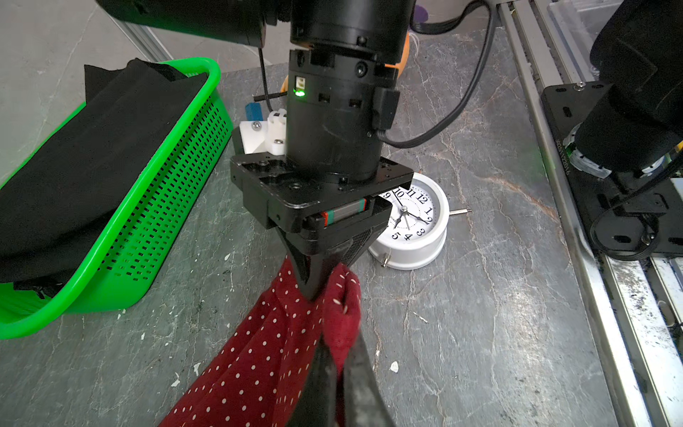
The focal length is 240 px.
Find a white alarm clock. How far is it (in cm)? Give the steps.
Position in the image: (409, 245)
Endpoints: (401, 269), (422, 174)
Size in pixels = √((422 - 401)² + (269 - 174)²) = 97 px
Real size ≈ 9.1 cm
Distance from the camera = focal length × real size / size in pixels = 240 × 9.1 / 97 = 22.5 cm
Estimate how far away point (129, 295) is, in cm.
28.8
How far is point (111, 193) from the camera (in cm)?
27.5
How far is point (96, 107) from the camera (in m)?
0.342
